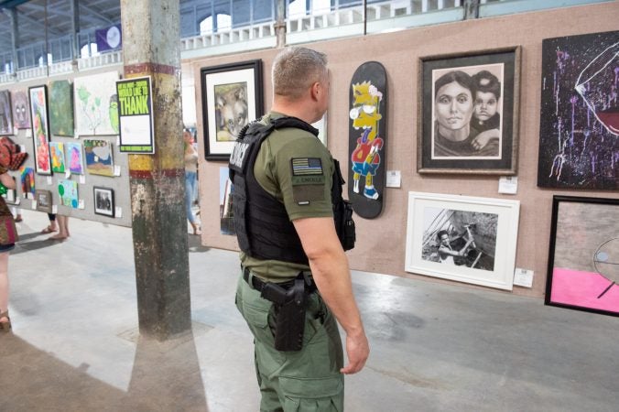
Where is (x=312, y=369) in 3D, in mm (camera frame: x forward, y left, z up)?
(1374, -10, -524)

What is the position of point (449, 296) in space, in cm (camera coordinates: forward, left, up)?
(405, -132, -85)

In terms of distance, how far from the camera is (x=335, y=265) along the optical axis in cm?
124

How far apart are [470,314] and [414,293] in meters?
0.64

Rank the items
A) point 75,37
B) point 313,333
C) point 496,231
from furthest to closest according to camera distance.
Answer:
point 75,37
point 496,231
point 313,333

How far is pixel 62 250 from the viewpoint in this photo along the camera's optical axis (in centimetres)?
564

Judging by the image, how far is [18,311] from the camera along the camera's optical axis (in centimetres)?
363

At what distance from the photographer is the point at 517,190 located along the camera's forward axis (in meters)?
2.18

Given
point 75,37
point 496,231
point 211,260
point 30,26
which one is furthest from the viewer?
point 30,26

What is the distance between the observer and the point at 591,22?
1919 mm

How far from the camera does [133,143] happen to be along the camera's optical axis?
302 cm

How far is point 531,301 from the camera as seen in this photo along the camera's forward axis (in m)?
3.86

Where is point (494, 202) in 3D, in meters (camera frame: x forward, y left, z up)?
(2.23, -0.96, 0.02)

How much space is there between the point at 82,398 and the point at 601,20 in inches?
128

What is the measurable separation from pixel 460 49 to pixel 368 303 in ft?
7.79

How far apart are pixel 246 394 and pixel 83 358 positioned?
122 centimetres

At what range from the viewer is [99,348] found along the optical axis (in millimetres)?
3002

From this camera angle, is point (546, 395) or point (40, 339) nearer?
point (546, 395)

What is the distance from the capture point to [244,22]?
17953 millimetres

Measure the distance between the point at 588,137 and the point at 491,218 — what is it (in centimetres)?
57

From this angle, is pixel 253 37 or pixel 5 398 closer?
pixel 5 398

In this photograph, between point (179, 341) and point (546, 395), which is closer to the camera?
point (546, 395)

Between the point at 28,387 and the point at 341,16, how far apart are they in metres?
12.0
